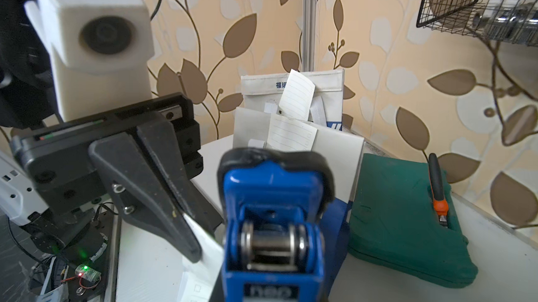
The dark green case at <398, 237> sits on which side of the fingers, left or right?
Right
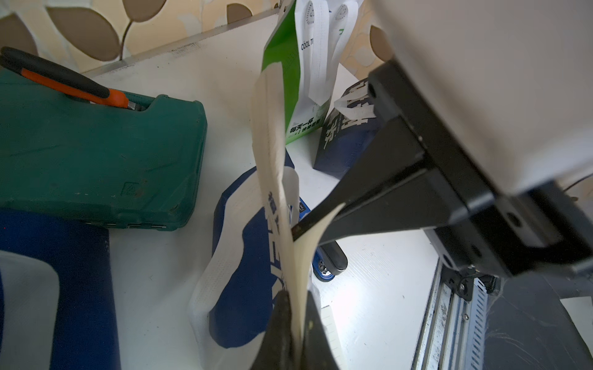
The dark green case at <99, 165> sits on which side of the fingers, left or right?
Left
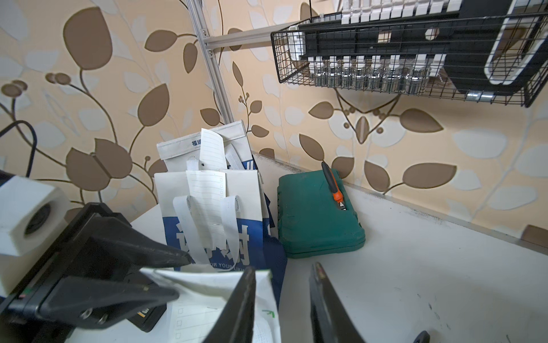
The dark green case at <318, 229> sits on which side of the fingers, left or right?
Right
